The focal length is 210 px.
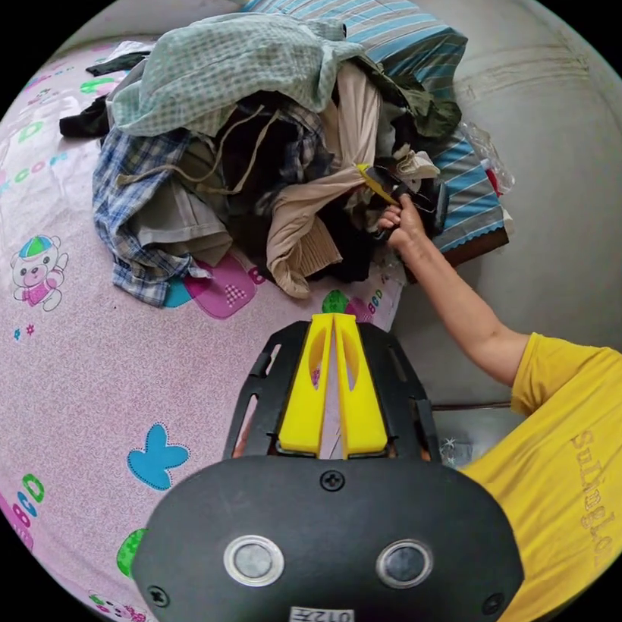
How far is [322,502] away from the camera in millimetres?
40

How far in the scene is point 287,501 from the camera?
40mm

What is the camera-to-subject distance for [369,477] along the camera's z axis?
0.044 meters

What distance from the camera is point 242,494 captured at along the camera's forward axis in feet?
0.136

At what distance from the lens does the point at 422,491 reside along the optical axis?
0.039 meters

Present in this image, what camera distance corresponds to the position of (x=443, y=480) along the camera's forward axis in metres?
0.039

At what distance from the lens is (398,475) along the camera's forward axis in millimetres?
44
